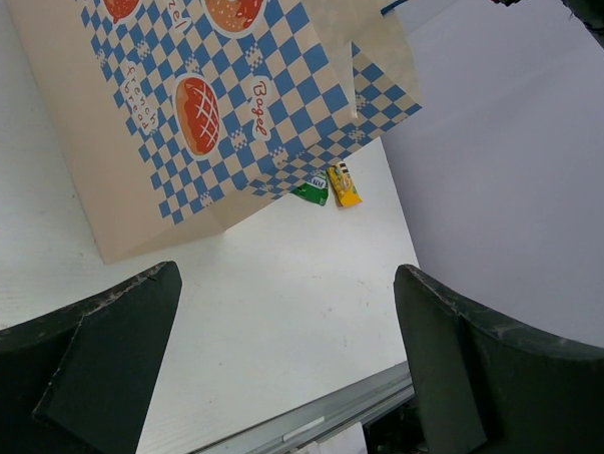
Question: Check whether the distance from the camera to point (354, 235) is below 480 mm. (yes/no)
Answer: no

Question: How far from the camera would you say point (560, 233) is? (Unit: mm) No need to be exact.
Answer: 716

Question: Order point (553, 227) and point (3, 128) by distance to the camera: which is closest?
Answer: point (3, 128)

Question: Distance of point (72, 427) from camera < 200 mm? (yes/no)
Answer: yes

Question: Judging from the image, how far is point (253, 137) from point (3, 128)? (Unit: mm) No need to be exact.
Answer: 247

